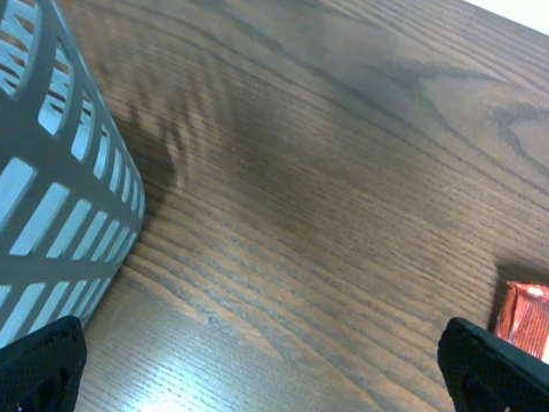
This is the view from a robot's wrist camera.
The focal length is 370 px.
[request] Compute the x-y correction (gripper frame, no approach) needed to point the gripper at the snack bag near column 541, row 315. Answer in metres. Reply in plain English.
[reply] In the gripper frame, pointing the fingers straight at the snack bag near column 541, row 315 calls for a shift of 0.188 m to the right and 0.101 m down.
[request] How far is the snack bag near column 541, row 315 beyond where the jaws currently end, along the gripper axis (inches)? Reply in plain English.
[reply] Ignoring sideways offset, the snack bag near column 541, row 315 is ahead of the fingertips along the gripper's pointing direction by 4.7 in.
